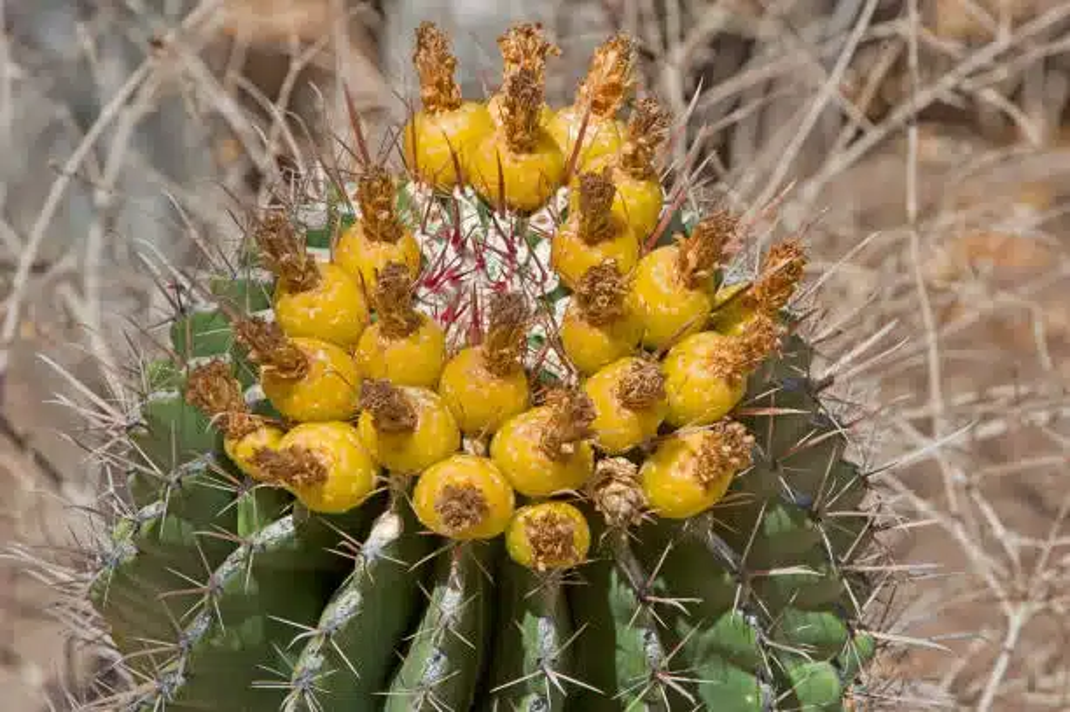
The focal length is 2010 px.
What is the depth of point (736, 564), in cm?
74.7
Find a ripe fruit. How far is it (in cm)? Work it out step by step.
Position in the image: (441, 116)
Edge pixels: (432, 23), (446, 191)
Apparent span = sqrt((446 - 432)^2 + (191 - 23)^2) = 169 px
Actual span: about 6.8 cm
Depth = focal length * actual span / apparent span = 2010 * 6.8 / 169 = 80.9 cm
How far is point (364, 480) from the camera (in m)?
0.717
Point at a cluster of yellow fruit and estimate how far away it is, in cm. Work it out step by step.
Position in the image: (486, 385)
Edge pixels: (219, 427), (796, 244)
Apparent span = sqrt((796 - 219)^2 + (427 - 244)^2) = 605 px
Actual span: about 22.1 cm
Depth = focal length * actual span / apparent span = 2010 * 22.1 / 605 = 73.4 cm
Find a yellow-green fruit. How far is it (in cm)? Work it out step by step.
Position in the image: (694, 469)
Edge pixels: (647, 502), (745, 434)
Apparent span = sqrt((745 - 647)^2 + (502 - 434)^2) = 119 px
Actual span: about 4.3 cm
Depth = focal length * actual span / apparent span = 2010 * 4.3 / 119 = 72.6 cm
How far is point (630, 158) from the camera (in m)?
0.782
